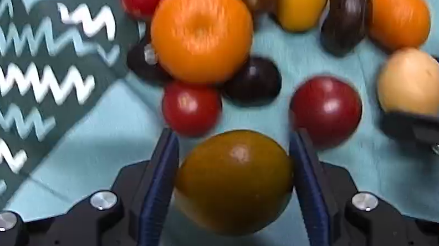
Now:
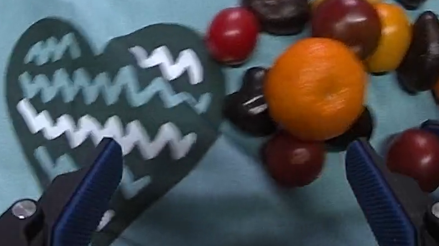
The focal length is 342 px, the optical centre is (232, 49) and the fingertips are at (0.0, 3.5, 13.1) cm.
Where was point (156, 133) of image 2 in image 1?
[63, 78]
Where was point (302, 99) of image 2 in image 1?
[175, 38]
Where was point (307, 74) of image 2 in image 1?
[181, 13]
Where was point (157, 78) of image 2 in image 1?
[72, 31]
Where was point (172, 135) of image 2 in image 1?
[75, 80]
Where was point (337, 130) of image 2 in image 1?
[216, 73]
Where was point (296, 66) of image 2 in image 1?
[174, 7]
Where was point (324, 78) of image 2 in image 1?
[194, 15]
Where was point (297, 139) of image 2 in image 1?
[183, 84]
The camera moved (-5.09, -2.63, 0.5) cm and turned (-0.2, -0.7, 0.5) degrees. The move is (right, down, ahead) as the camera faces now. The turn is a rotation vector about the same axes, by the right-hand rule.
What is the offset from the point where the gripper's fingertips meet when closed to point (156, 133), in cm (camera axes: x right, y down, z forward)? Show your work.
Match in image 1: (63, 78)
Lens distortion: too large to triangulate
Depth ≈ 16.8 cm
Right of the camera ≈ -3.9 cm
Down from the camera ≈ 4.3 cm
From the fingertips = (right, down, depth) - fingertips = (-3.9, 4.3, 16.8) - (0.0, 3.5, 13.1) = (-3.9, 0.8, 3.7) cm
If I closed now, would that point be between the fingertips? no
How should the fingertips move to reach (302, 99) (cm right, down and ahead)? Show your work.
Match in image 1: (175, 38)
Lens distortion: small
Corrected for the turn = (175, 38) rotated by (0.2, 0.7, -0.5) degrees = (179, 37)
Shift in x = 179 - 302 = -123 px
Pixels from centre = 179 - 232 = -53 px
Depth = (focal length × move right - pixels from centre × move ahead) / shift = (342 × (-5.09) - (-53) × 0.5) / (-123) = (-1740.78 - (-26.5)) / (-123) = -1714.28 / (-123) = 13.9 cm
Right of the camera = (x - centre x) × depth / focal length = (302 - 232) × 13.9 / 342 = 2.8 cm
Down from the camera = (y - centre y) × depth / focal length = (99 - 49) × 13.9 / 342 = 2.0 cm
From the fingertips = (right, down, depth) - fingertips = (2.8, 2.0, 13.9) - (0.0, 3.5, 13.1) = (2.8, -1.5, 0.8) cm
If I closed now, would that point be between the fingertips? maybe
